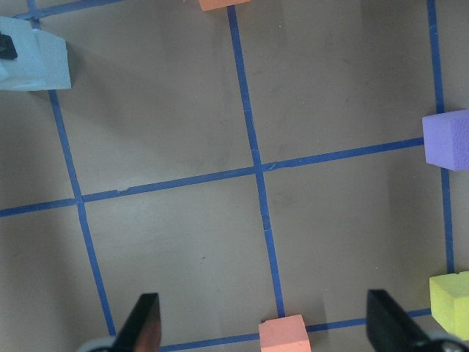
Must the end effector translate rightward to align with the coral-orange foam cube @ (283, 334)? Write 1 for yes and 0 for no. 1
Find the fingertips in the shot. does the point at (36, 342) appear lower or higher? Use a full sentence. The point at (36, 342) is lower in the shot.
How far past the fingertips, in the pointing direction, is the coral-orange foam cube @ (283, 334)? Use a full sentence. Depth-wise, along the approach, the coral-orange foam cube @ (283, 334) lies in front of the fingers by 10.3 in.
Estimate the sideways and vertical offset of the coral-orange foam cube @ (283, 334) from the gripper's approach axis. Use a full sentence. The sideways and vertical offset from the gripper's axis to the coral-orange foam cube @ (283, 334) is 1.9 in to the right and 6.9 in down.
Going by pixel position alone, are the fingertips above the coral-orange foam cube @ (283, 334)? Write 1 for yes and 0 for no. 1.
